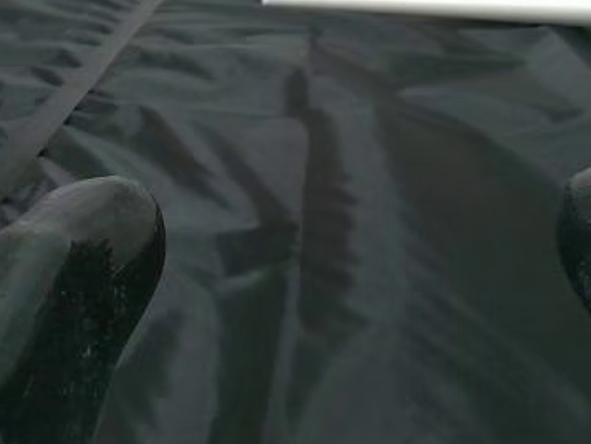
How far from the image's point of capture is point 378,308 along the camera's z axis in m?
0.25

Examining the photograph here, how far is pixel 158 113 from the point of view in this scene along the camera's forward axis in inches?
14.09

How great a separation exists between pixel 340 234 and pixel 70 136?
14.3 centimetres

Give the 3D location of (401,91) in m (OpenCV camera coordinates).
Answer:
(0.063, -0.077, 0.397)

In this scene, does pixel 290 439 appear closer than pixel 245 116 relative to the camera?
Yes

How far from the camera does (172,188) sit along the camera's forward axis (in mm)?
305

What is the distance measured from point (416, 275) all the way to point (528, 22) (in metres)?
0.32

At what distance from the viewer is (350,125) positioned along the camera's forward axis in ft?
1.18

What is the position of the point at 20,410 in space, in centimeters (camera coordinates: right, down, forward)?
(-2.5, 1.7, 6.5)

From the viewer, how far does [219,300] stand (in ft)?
0.84

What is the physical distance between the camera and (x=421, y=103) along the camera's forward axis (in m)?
0.38

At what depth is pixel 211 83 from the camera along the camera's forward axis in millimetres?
392

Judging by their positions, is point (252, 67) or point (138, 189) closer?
point (138, 189)

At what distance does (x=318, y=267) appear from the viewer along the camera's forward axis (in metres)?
0.27

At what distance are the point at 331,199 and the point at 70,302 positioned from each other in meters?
0.24

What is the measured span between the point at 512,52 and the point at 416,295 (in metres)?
0.28

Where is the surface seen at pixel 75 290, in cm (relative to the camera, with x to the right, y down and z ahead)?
(-2.4, 0.7, 7.4)

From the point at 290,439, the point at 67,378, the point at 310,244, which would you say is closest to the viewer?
the point at 67,378

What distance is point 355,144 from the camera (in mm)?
341

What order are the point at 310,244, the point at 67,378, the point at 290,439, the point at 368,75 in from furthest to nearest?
the point at 368,75, the point at 310,244, the point at 290,439, the point at 67,378

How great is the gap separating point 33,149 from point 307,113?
141mm

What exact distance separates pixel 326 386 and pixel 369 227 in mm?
86

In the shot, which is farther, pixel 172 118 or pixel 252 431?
pixel 172 118
